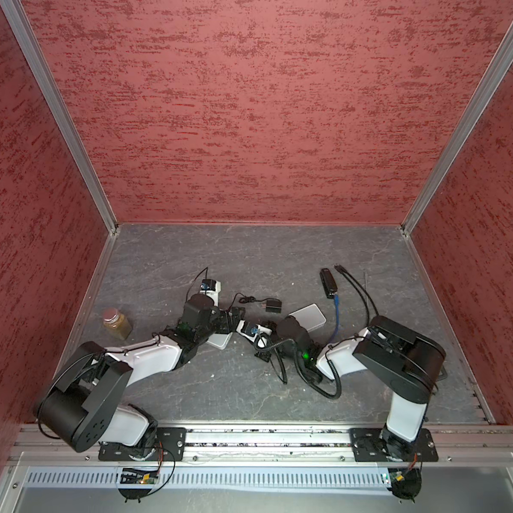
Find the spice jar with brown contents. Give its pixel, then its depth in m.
(119, 323), 0.870 m
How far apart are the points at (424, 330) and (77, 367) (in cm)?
94.7
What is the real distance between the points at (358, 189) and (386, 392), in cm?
68.8
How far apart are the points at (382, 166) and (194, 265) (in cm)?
74.3
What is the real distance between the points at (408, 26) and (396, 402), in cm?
86.0
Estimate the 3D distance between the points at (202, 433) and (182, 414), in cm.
6.9
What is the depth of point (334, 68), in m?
0.826
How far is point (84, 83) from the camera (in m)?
0.861
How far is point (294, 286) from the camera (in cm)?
106.1
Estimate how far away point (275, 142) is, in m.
0.992
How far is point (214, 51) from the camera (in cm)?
79.1
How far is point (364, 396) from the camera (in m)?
0.838
